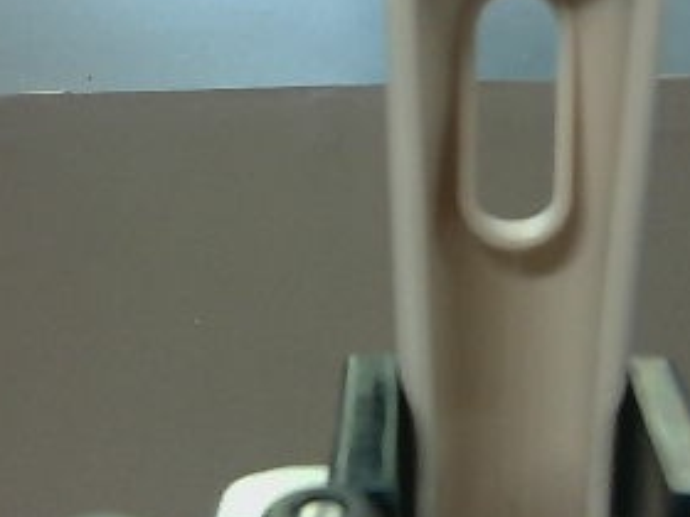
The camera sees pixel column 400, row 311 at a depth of 6 in.
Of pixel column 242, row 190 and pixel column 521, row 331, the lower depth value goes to pixel column 521, row 331.
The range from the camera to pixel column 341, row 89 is 20 in.
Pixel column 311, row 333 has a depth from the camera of 19 in.
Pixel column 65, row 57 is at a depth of 60 in.
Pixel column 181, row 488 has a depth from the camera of 18 in.
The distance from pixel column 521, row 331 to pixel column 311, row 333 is 13 in.
